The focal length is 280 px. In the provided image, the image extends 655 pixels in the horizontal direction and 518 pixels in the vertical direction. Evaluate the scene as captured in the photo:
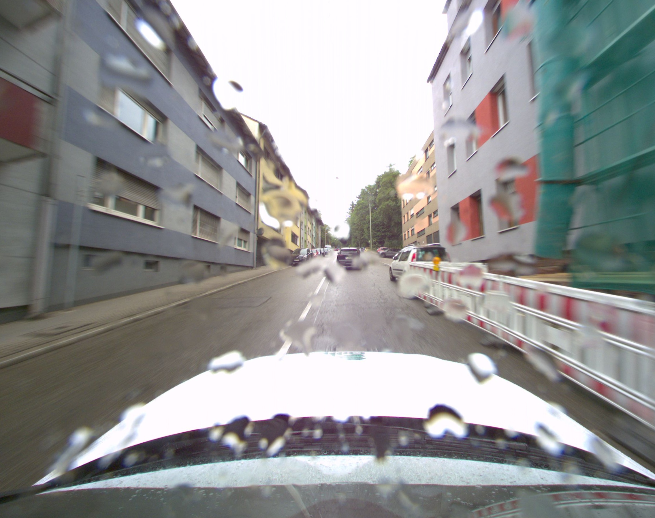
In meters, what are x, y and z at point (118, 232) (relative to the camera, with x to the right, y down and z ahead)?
(-6.15, -0.80, 8.50)

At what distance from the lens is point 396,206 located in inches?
2114

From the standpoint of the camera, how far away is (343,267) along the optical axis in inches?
849

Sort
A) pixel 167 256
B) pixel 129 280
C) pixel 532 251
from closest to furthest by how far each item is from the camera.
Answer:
pixel 532 251
pixel 129 280
pixel 167 256

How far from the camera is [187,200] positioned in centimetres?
1217

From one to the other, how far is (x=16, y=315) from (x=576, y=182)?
11160 millimetres

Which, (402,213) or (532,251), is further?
(402,213)

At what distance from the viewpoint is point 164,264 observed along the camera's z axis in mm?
10850

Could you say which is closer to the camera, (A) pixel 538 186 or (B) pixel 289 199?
(A) pixel 538 186

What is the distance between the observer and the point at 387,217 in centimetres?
5393

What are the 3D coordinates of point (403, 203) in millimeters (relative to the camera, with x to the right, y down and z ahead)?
(12954, -9290, 46350)

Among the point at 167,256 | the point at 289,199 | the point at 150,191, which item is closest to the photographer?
the point at 150,191

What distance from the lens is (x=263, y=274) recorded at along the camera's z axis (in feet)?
56.0

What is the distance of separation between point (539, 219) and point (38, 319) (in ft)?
34.3

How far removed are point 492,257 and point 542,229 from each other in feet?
15.1

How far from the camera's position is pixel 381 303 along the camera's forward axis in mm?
7738

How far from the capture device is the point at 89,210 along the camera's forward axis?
7532 mm

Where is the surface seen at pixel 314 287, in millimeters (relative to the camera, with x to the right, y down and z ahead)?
(-469, 1080, 11126)

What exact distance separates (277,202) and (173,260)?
63.8ft

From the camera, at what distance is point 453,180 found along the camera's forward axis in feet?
41.9

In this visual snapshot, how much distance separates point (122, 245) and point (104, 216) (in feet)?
3.23

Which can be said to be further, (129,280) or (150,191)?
(150,191)

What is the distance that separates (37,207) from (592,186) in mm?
11800
